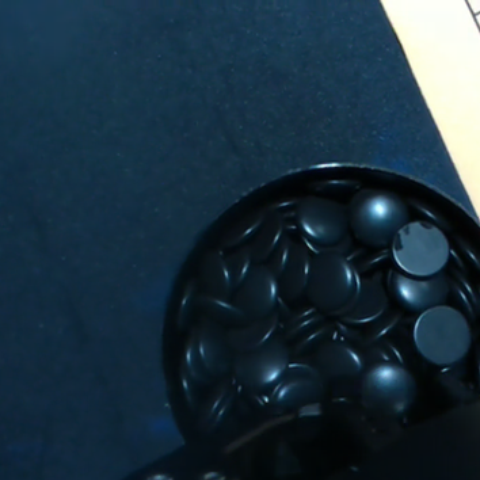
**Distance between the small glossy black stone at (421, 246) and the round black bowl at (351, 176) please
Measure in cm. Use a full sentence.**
The actual distance between the small glossy black stone at (421, 246) and the round black bowl at (351, 176) is close to 4 centimeters.

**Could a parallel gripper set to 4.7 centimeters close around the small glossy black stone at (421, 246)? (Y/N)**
Y

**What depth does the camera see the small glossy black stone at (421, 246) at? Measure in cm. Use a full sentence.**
The depth at the small glossy black stone at (421, 246) is 22 centimeters.

